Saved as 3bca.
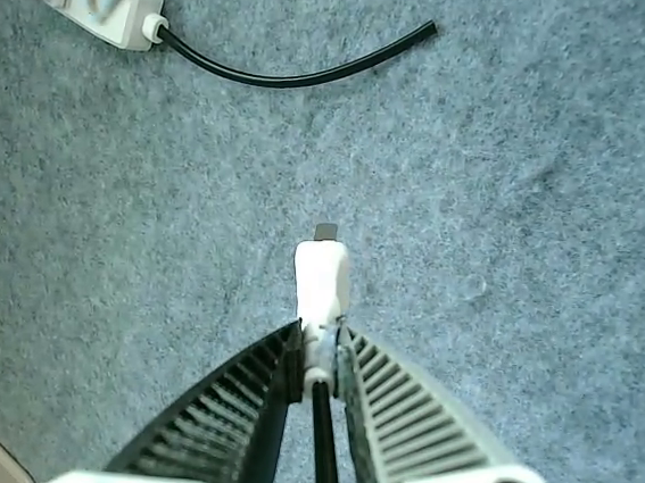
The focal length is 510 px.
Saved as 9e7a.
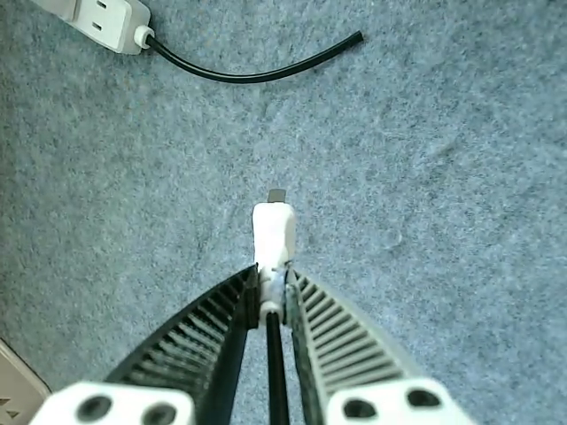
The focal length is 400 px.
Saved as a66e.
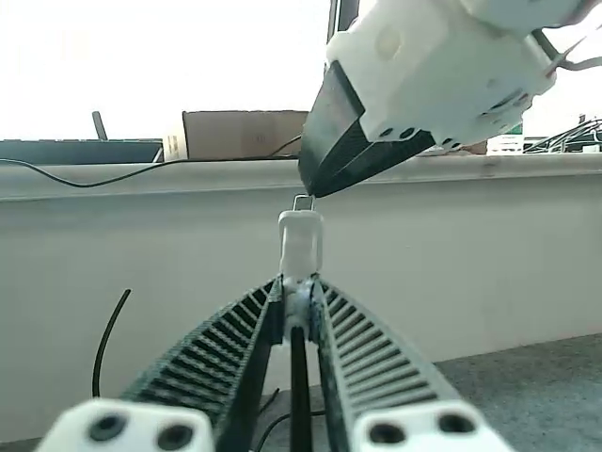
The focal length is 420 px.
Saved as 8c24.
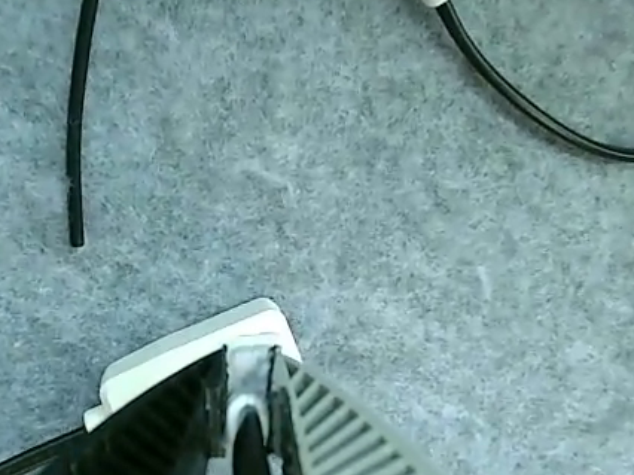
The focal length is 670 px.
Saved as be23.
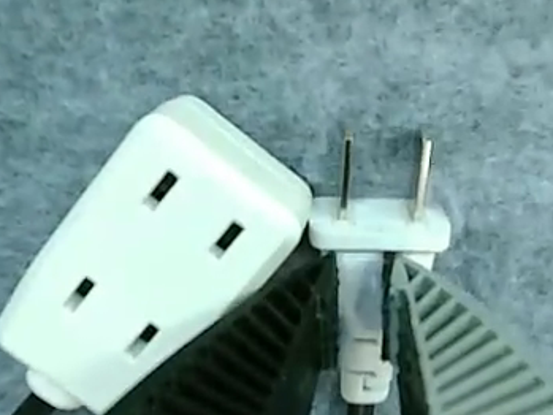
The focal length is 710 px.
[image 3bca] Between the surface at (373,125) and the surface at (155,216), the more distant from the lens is the surface at (155,216).
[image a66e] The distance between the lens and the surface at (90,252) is 42 centimetres.
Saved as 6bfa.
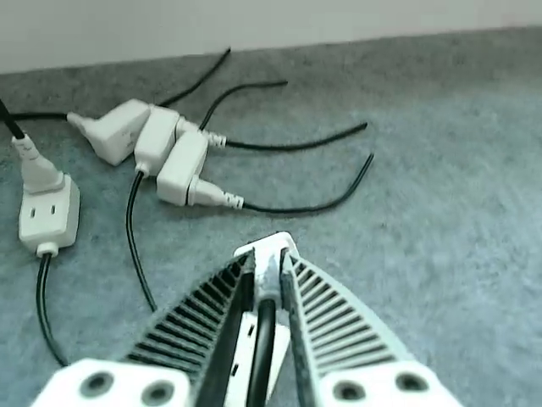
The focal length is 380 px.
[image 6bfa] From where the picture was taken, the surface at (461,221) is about 30 centimetres away.
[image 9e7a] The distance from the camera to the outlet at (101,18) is 22 centimetres.
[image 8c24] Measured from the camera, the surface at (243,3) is 16 centimetres away.
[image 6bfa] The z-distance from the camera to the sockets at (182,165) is 26 centimetres.
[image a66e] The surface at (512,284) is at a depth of 59 centimetres.
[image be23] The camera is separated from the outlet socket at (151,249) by 11 centimetres.
